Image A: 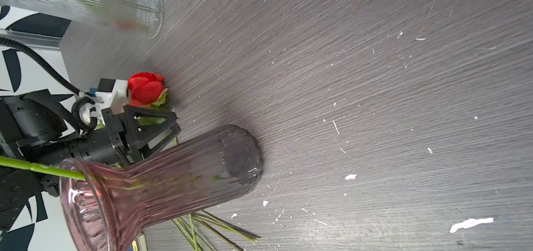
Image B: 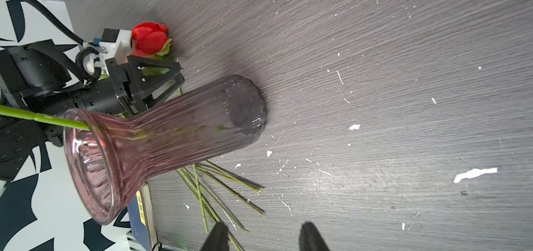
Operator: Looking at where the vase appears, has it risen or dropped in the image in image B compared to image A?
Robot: risen
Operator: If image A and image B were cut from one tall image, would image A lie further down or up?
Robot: up
